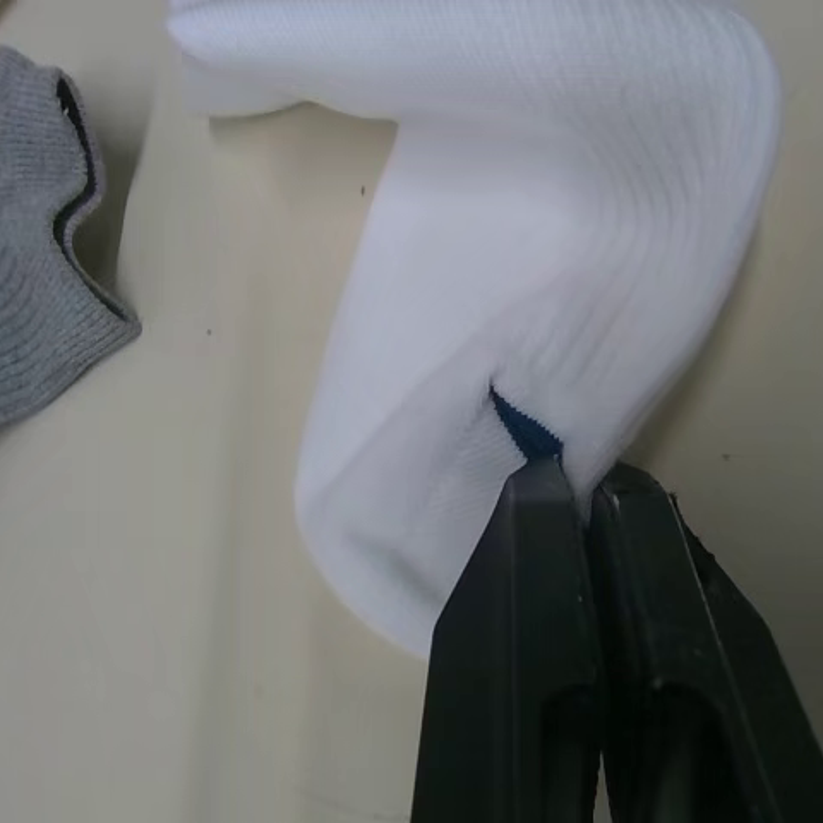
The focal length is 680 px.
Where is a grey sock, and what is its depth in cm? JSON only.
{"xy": [40, 321], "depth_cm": 16.3}
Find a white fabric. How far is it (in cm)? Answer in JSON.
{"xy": [566, 204], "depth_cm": 10.1}
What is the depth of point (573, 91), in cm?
8.9
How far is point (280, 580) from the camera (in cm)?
12.9
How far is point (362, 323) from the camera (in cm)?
12.2
